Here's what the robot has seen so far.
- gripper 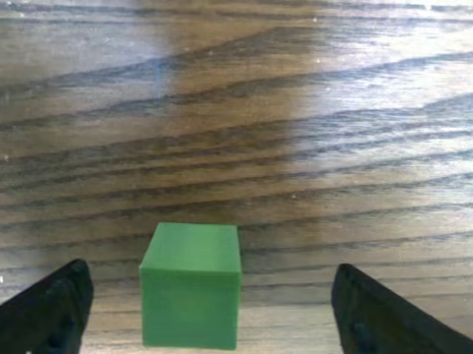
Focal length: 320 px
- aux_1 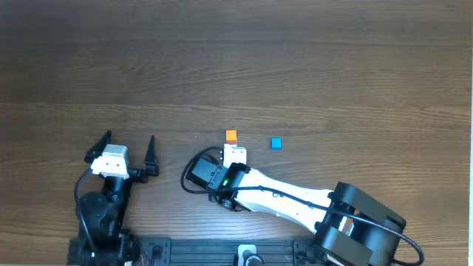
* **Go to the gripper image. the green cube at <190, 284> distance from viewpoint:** 3.1 in
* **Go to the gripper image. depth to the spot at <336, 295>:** 3.5 in
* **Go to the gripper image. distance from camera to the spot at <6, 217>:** 3.9 in
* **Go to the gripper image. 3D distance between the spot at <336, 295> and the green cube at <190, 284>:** 1.6 in
